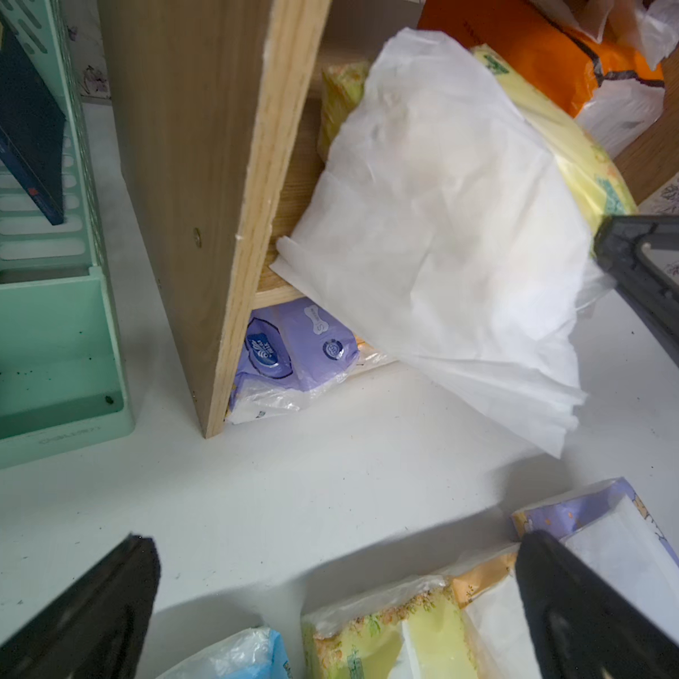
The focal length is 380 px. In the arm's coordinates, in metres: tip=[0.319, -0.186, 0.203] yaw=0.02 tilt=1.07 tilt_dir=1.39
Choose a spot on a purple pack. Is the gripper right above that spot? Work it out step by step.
Purple pack: at (297, 346)
Going straight down, the gripper lands at: (239, 576)
Gap right in the image ≈ 0.011 m
Gap up in the image ≈ 0.125 m
Image right, in the arm's axes = (cos(yaw), sin(yaw)) = (cos(0.02), sin(0.02)) = (1.000, 0.020)
Image up, in the arm's axes = (-sin(yaw), cos(yaw)) = (-0.020, 1.000)
Move = gap right · image right + gap up · image up = 0.011 · (1.000, 0.020) + 0.125 · (-0.020, 1.000) = (0.008, 0.125) m
Goal = tip + move = (0.319, -0.186) + (0.008, 0.125) = (0.327, -0.061) m
Distance to move = √(0.008² + 0.125²) = 0.125 m
Lined up (within 0.02 m)? 0.125 ≥ 0.02, so no
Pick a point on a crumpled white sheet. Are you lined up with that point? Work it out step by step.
Crumpled white sheet: at (438, 236)
Going straight down, the gripper lands at: (239, 576)
Gap right in the image ≈ 0.024 m
Gap up in the image ≈ 0.085 m
Image right, in the arm's axes = (cos(yaw), sin(yaw)) = (cos(0.02), sin(0.02)) = (1.000, 0.020)
Image up, in the arm's axes = (-sin(yaw), cos(yaw)) = (-0.020, 1.000)
Move = gap right · image right + gap up · image up = 0.024 · (1.000, 0.020) + 0.085 · (-0.020, 1.000) = (0.022, 0.085) m
Goal = tip + move = (0.319, -0.186) + (0.022, 0.085) = (0.341, -0.101) m
Distance to move = √(0.022² + 0.085²) = 0.088 m
Lined up (within 0.02 m)? 0.088 ≥ 0.02, so no
